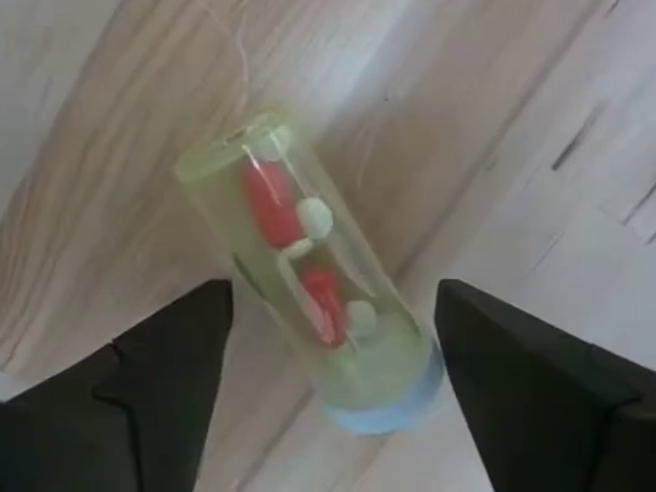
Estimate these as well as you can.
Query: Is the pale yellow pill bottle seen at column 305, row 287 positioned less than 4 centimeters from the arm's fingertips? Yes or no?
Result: Yes
